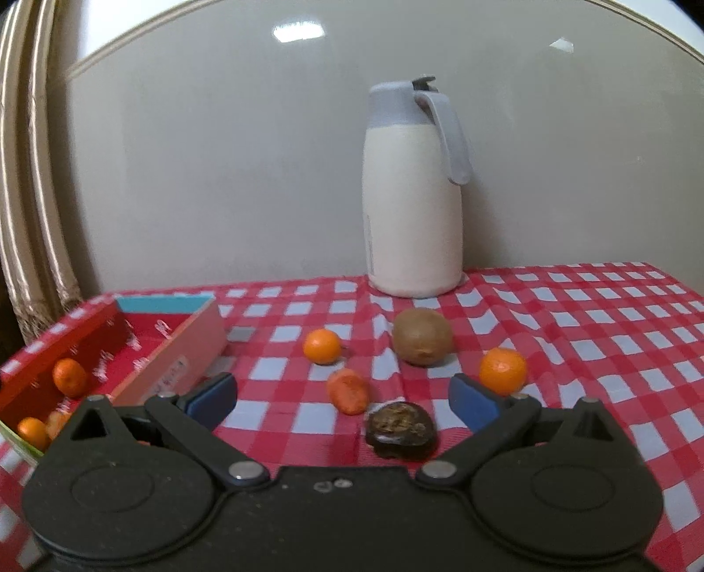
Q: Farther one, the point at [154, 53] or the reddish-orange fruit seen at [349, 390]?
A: the point at [154, 53]
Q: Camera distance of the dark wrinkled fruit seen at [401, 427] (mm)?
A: ~177 mm
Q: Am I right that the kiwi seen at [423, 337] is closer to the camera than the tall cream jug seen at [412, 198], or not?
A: yes
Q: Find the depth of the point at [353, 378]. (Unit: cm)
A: ~22.5 cm
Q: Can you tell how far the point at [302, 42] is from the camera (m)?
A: ~0.388 m
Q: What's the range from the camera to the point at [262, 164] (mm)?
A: ~473 mm
